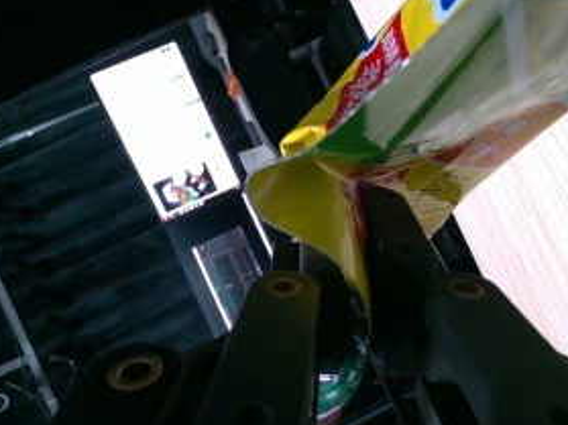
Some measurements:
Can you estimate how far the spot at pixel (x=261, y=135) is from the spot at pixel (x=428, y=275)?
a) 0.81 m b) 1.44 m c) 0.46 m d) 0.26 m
b)
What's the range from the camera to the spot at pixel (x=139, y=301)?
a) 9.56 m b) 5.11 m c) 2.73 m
c)
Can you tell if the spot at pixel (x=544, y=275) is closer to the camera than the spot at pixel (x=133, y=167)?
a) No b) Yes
b)
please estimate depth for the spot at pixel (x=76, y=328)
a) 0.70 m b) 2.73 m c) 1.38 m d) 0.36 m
b)
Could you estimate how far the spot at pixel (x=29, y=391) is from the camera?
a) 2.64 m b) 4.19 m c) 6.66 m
a)
